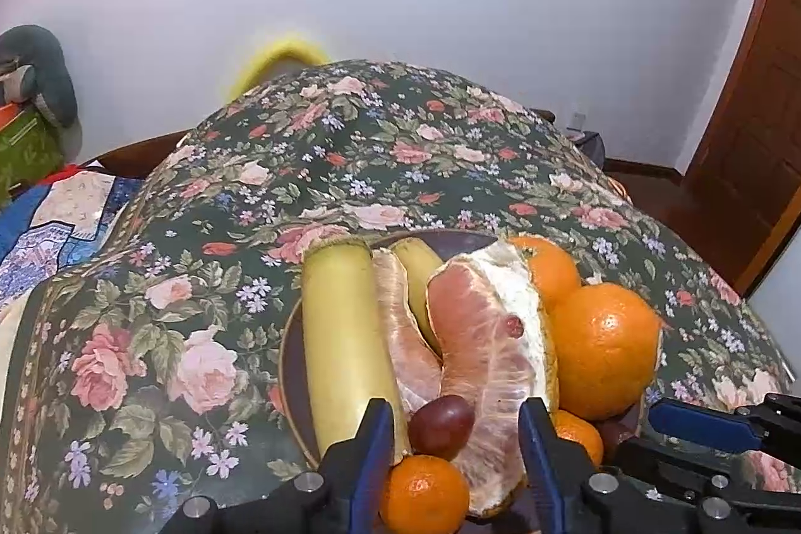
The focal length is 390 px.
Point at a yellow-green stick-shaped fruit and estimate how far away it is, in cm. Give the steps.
Location: (350, 370)
Edge pixels: (305, 363), (387, 346)
Span in pixels = √((387 − 305)² + (363 − 346)²) = 84 px
Real span ≈ 3.4 cm
Depth = focal length × real span / span in pixels = 390 × 3.4 / 84 = 15.8 cm
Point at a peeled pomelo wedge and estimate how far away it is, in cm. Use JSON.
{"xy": [487, 315], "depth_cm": 15.8}
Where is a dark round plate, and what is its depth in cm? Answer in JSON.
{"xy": [518, 523], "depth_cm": 14.6}
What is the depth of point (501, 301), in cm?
15.7
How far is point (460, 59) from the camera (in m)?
1.250
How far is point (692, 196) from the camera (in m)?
1.927
